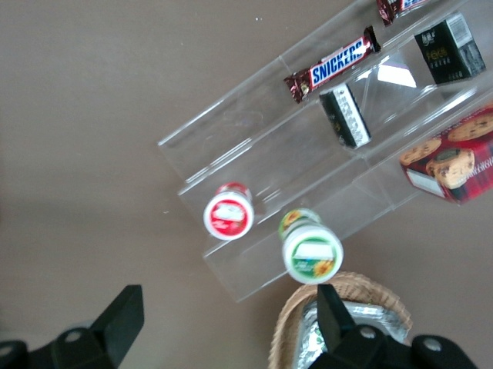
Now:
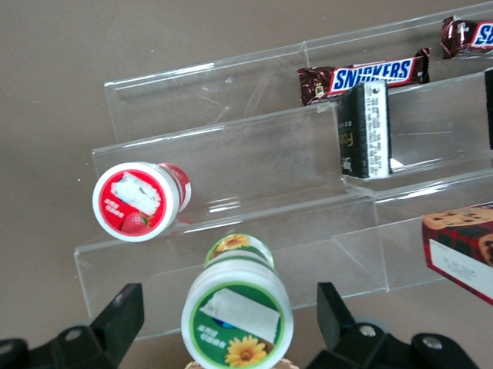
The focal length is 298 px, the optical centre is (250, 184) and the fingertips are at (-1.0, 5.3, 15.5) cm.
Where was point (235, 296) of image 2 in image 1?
[307, 245]
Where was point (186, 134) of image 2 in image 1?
[231, 159]
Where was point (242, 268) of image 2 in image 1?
[304, 230]
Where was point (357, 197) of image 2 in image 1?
[354, 161]
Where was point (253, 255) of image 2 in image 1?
[306, 221]
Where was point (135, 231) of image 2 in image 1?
[236, 232]
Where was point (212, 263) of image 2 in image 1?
[288, 233]
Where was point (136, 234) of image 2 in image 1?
[237, 233]
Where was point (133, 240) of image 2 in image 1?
[237, 237]
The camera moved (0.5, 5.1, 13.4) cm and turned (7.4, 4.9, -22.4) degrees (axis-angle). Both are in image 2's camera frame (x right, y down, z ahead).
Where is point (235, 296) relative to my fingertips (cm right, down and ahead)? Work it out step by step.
Same point in image 1: (307, 245)
Lens distortion: small, but the shift is too small to rely on once the turn is undone
Depth by eye ~ 13.9 cm
Right of the camera = (x - centre x) * depth / focal length = (235 - 250) * 13.9 / 298 = -0.7 cm
Down from the camera = (y - centre y) * depth / focal length = (296 - 184) * 13.9 / 298 = 5.2 cm
Offset = (right, down, depth) - fingertips = (-0.7, 5.2, 13.9) - (-1.0, 5.3, 15.5) = (0.3, -0.1, -1.6) cm
Between the fingers? yes
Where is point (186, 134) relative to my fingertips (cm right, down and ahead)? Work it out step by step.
Same point in image 1: (231, 159)
Lens distortion: small
With the camera's turn undone = (231, 159) rotated by (-7.4, -4.9, 22.4) degrees = (210, 186)
Disparity in y = 186 - 134 = 52 px
Pixels from centre = 186 - 184 = 2 px
Depth = (focal length * move down - pixels from centre * move ahead) / disparity = (298 * 5.1 - 2 * 13.4) / 52 = (1519.8 - 26.8) / 52 = 1493 / 52 = 28.7 cm
Right of the camera = (x - centre x) * depth / focal length = (186 - 250) * 28.7 / 298 = -6.2 cm
Down from the camera = (y - centre y) * depth / focal length = (134 - 184) * 28.7 / 298 = -4.8 cm
Offset = (right, down, depth) - fingertips = (-6.2, -4.8, 28.7) - (-1.0, 5.3, 15.5) = (-5.2, -10.1, 13.2) cm
Between the fingers? no
